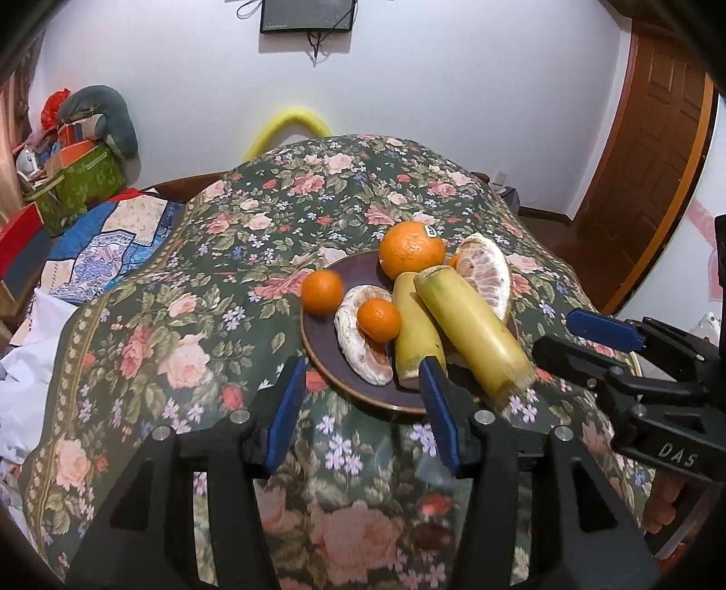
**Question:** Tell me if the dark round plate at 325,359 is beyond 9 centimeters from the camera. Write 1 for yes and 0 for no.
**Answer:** 1

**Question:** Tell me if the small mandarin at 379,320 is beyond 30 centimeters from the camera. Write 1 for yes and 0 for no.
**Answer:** 0

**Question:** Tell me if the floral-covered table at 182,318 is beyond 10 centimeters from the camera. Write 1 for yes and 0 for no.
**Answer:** 1

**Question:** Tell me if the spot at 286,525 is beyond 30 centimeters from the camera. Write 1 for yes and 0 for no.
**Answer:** 0

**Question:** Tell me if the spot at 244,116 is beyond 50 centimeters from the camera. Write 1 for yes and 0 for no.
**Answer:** 1

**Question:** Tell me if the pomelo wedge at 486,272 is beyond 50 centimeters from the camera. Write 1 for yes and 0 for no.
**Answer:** 0

